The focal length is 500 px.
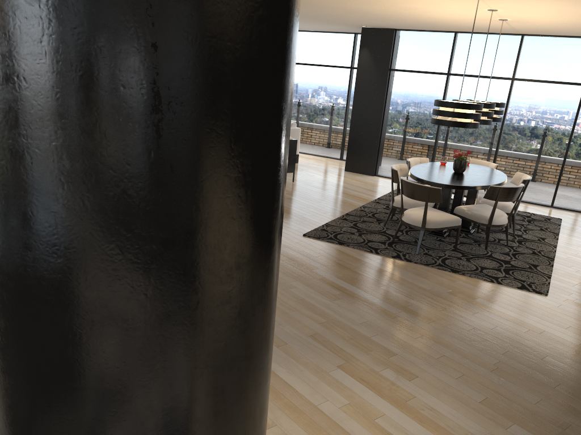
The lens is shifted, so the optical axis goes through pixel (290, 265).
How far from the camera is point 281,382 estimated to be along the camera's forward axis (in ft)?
10.4

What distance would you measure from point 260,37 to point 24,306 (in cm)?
76

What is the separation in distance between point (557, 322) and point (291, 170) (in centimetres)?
551

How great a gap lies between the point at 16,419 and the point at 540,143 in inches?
364

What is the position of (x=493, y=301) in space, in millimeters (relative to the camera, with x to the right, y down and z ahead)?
(1890, 338, 4667)

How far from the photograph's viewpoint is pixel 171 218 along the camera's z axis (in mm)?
1029

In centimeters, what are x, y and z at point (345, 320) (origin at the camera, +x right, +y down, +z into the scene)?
(45, 45, 406)

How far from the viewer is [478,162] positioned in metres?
7.78

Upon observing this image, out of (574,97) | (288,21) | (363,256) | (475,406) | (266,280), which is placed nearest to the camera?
(288,21)

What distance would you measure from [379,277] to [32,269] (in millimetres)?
4192

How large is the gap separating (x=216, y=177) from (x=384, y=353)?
9.31 ft

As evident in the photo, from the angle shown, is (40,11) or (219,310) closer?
(40,11)

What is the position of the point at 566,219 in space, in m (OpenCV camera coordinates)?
(4.42, -0.74, 8.02)

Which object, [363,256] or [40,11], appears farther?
[363,256]

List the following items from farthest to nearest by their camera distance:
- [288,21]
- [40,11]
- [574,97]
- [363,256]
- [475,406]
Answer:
[574,97] > [363,256] > [475,406] > [288,21] > [40,11]

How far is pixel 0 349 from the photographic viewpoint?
116 cm

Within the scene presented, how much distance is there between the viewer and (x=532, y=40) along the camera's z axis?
325 inches

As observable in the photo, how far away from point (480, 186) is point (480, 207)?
1.61 ft

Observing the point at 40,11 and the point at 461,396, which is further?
the point at 461,396

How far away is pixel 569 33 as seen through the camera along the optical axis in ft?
25.0

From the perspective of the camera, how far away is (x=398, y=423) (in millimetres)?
2887

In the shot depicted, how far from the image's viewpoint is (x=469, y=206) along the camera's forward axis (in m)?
6.31

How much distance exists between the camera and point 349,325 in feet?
13.0
